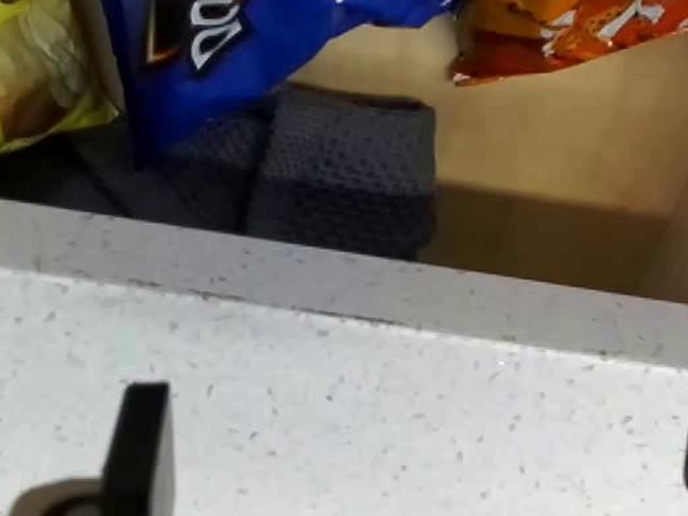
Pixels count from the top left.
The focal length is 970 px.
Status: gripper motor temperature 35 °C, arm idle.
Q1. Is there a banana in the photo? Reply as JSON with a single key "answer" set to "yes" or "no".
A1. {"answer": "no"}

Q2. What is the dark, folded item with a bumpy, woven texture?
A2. A folded cloth

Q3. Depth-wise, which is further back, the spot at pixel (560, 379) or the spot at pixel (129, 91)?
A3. The spot at pixel (129, 91).

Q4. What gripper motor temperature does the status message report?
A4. 35 °C

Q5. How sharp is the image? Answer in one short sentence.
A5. The image is somewhat soft and grainy, though the main shapes are still clear.

